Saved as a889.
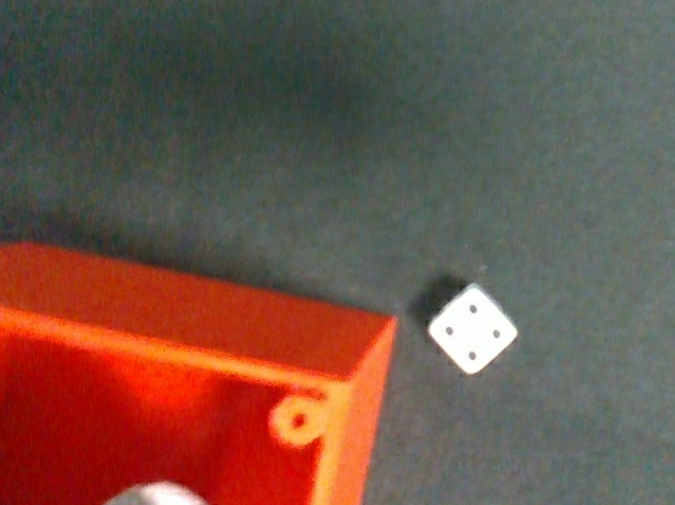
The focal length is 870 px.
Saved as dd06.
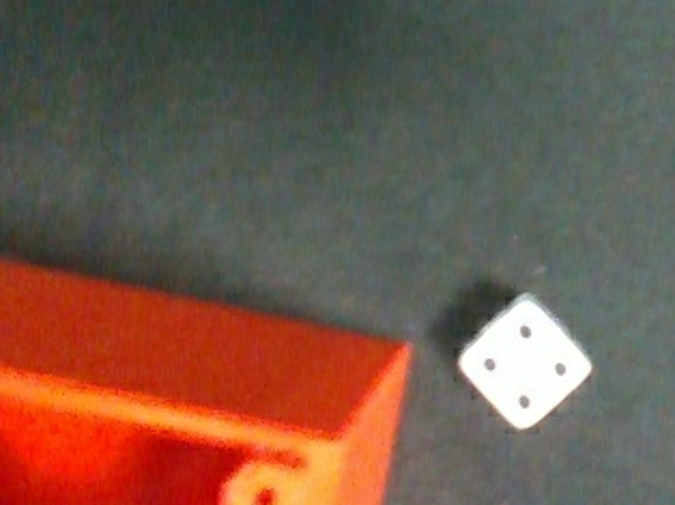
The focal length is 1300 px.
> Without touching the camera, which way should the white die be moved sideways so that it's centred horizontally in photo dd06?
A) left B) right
A) left
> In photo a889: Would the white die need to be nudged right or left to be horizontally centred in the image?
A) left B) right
A) left
